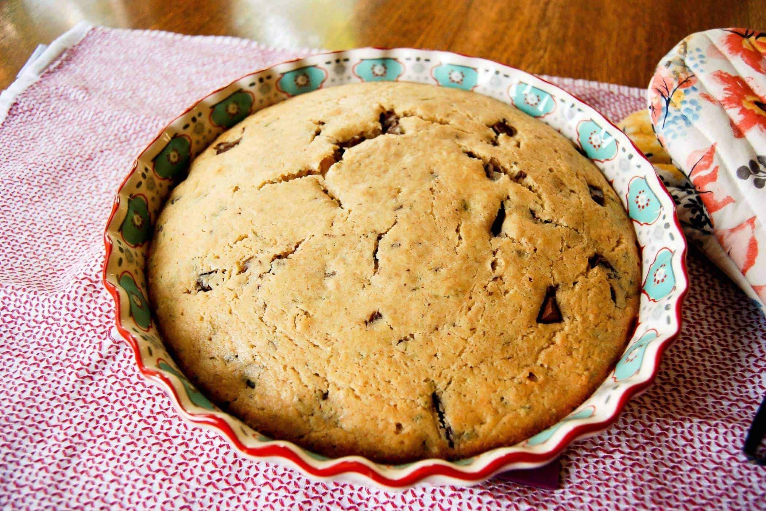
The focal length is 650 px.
the golden brown cake crust located at (394, 274) camera distance = 26.6 cm
point (738, 214) depth (from camera) = 30.4 cm
distance point (738, 214) to the golden brown cake crust located at (394, 274) = 16.7 cm
Euclidean point (537, 311)–point (282, 203) = 12.0 cm
distance camera to point (153, 433) = 27.3 cm
point (282, 203) z-depth = 29.2 cm
